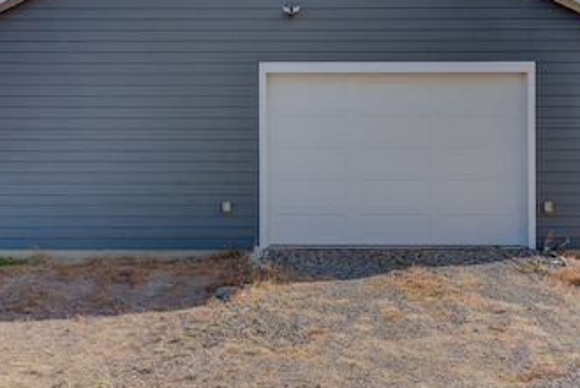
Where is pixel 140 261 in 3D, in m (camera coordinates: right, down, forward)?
(-2.13, 0.96, 8.61)

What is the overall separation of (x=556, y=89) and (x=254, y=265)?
5.00 metres

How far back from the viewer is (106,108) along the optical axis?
875 cm

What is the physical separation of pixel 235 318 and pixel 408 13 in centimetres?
524

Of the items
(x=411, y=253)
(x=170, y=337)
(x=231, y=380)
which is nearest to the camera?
(x=231, y=380)

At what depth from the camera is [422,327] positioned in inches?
227

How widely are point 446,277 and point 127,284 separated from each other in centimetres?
386

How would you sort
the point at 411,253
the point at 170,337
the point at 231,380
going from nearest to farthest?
the point at 231,380, the point at 170,337, the point at 411,253

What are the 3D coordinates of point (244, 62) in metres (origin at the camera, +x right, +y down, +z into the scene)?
(-0.67, -1.89, 8.73)

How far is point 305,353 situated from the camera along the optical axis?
4.98 meters

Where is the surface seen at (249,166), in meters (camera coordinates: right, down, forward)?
(-0.59, -0.40, 8.75)

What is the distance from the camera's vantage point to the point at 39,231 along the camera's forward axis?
28.9 ft

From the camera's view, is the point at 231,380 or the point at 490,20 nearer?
the point at 231,380

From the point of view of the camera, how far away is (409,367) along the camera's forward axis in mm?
4665

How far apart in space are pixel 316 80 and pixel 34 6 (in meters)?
4.22

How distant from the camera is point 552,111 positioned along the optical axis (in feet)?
29.1

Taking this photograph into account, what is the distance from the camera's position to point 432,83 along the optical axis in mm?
8823

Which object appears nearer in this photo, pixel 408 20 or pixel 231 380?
pixel 231 380

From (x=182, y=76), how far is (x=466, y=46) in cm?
409

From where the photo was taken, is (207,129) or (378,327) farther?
(207,129)

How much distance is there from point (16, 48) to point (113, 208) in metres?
2.72

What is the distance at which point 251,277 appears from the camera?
7.29 m

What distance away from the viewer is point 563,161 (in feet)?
29.2
